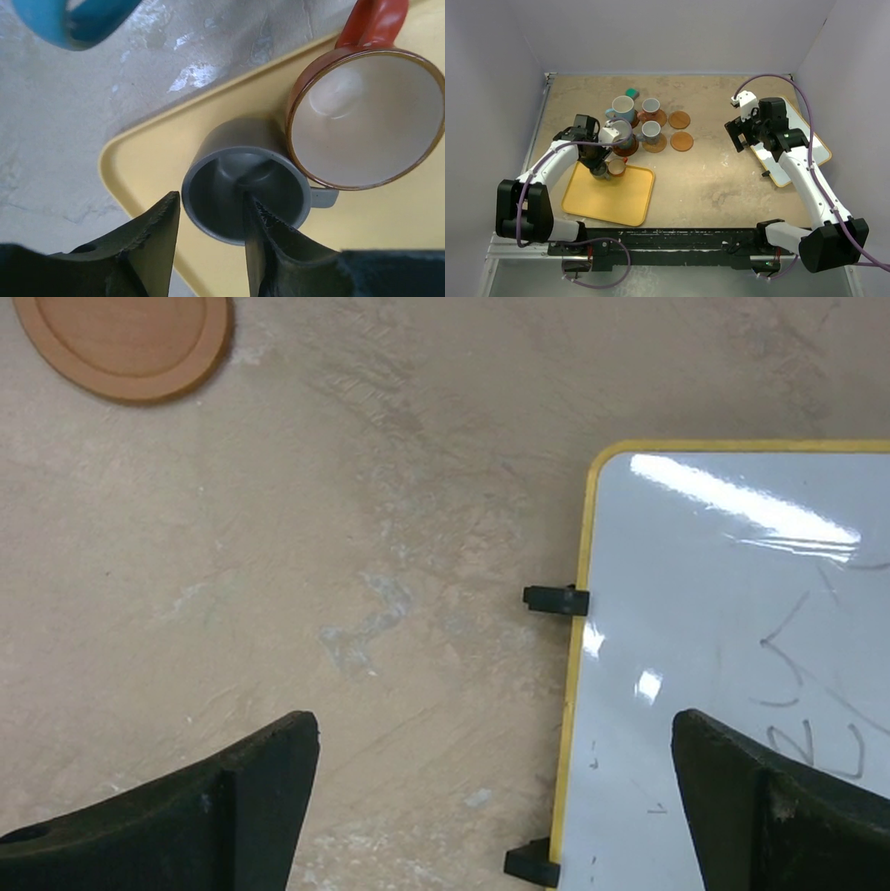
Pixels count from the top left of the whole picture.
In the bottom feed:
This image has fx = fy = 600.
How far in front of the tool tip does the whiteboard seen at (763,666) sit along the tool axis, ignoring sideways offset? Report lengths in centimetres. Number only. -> 9.5
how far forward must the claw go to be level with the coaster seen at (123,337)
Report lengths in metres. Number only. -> 0.207
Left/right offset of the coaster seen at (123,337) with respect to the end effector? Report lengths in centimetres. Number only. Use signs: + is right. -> -17.4
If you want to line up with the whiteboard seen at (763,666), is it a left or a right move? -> right
